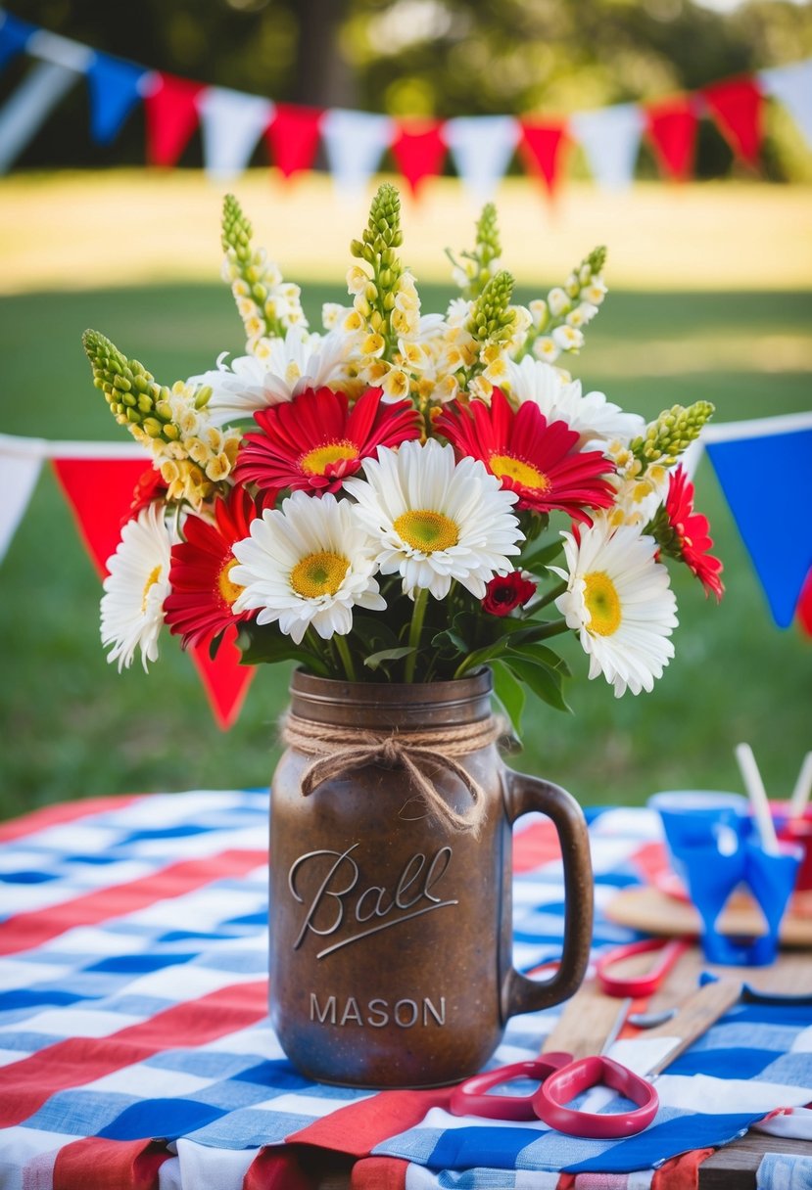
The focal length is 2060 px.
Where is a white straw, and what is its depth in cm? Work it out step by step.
Location: (757, 798)
Edges: (741, 744), (774, 854)
Span in the image = √((774 - 741)² + (854 - 744)²) = 115 px
Physical span ≈ 6.7 cm
Distance = focal length · physical span / span in the image = 2060 · 6.7 / 115 = 120.0 cm
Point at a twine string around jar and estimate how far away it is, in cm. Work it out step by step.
Location: (397, 754)
Edges: (282, 737), (478, 782)
Span in the image = √((478 - 282)² + (782 - 737)²) = 201 px
Physical span ≈ 9.6 cm
Distance = focal length · physical span / span in the image = 2060 · 9.6 / 201 = 98.4 cm
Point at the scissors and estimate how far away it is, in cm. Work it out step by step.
Location: (595, 1075)
Edges: (453, 1113), (740, 993)
Span in the image = √((740 - 453)² + (1113 - 993)²) = 311 px
Physical span ≈ 14.8 cm
Distance = focal length · physical span / span in the image = 2060 · 14.8 / 311 = 98.0 cm
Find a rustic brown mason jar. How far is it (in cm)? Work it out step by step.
Location: (406, 889)
Edges: (403, 686), (406, 1085)
Span in the image = √((406 - 403)² + (1085 - 686)²) = 399 px
Physical span ≈ 19.4 cm
Distance = focal length · physical span / span in the image = 2060 · 19.4 / 399 = 100.2 cm
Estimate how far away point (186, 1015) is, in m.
1.108
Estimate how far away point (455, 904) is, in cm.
100.0
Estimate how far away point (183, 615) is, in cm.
97.5
